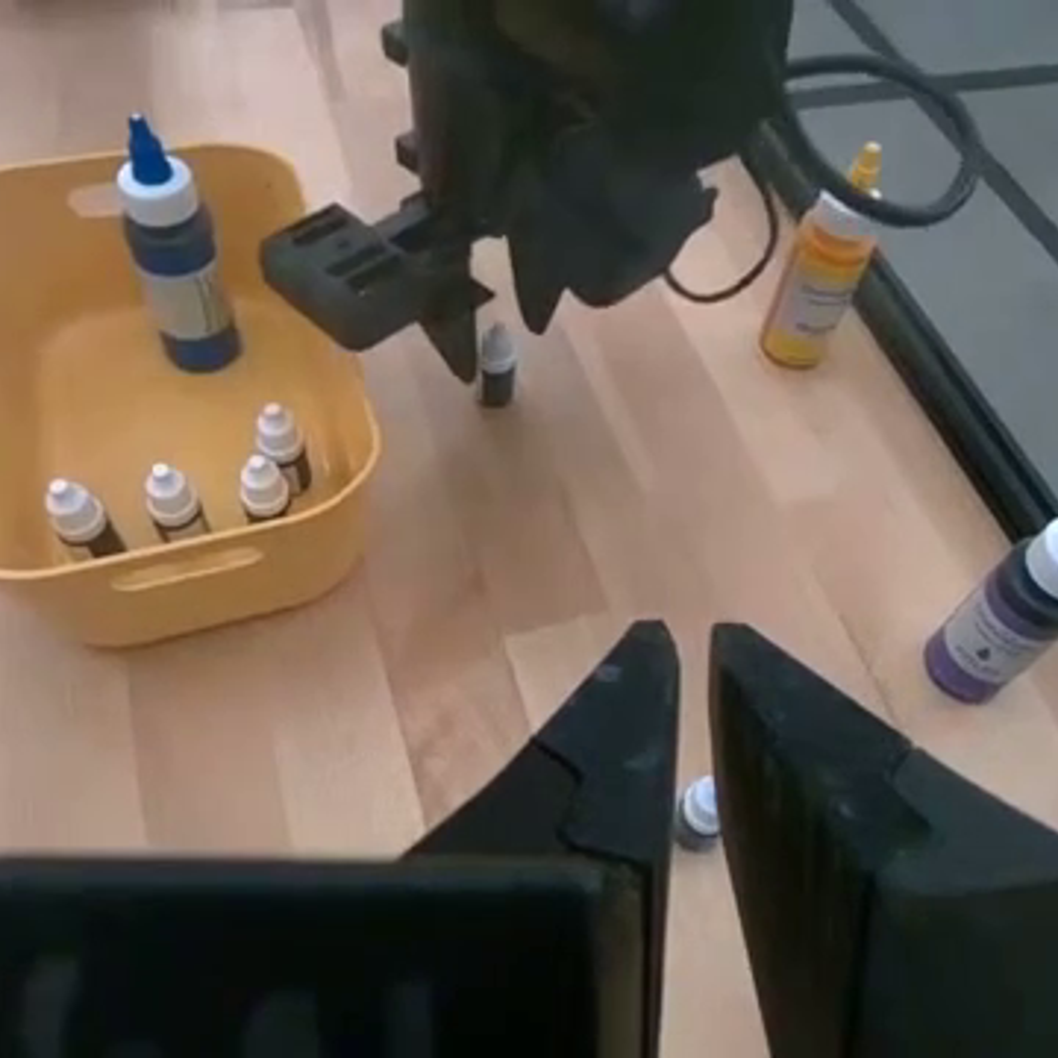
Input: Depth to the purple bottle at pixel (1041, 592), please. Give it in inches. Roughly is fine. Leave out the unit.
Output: 13
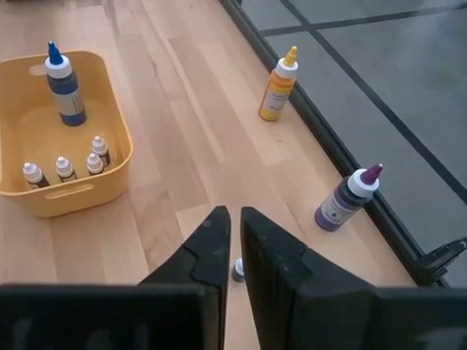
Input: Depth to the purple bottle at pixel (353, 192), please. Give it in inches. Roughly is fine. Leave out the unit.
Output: 13
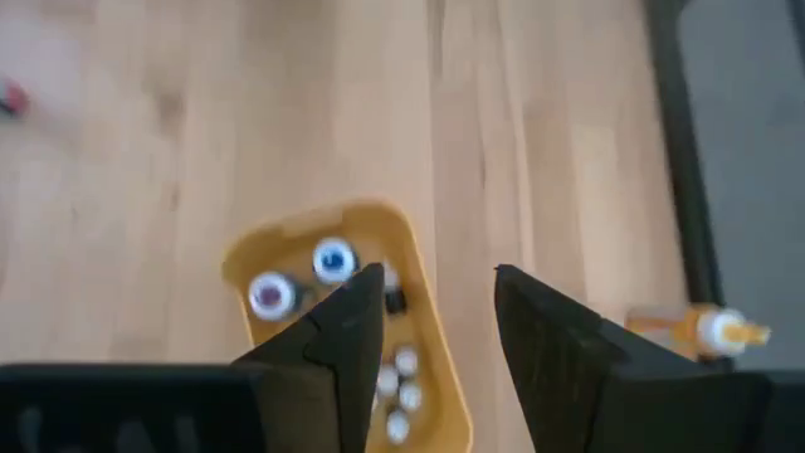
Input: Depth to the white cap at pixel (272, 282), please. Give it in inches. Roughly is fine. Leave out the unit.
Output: 10
